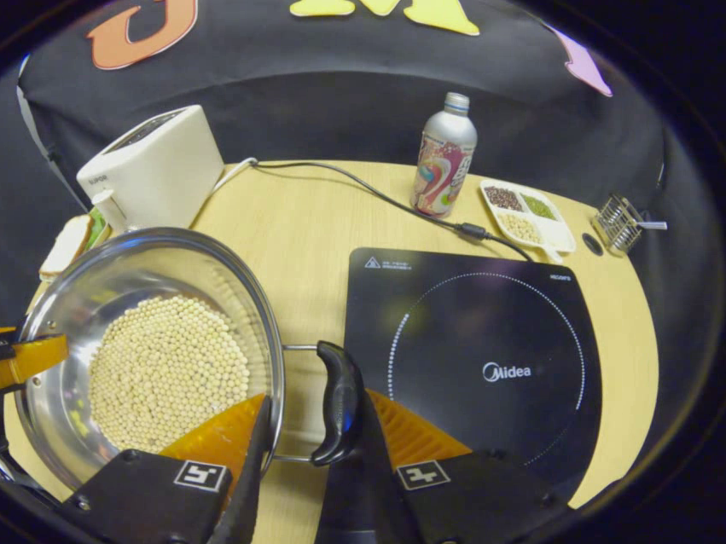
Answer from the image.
Query: Distance to the surface at (301, 164) exceeds distance to the surface at (473, 397) by how much? Roughly is fine.
Result: 27 centimeters
Query: The surface at (194, 461) vs the induction cooktop @ (470, 361): is the first one nearer the camera? Return a boolean.
Result: true
Query: Which of the two, the surface at (455, 328) or the surface at (196, 343), is further from the camera?
Result: the surface at (455, 328)
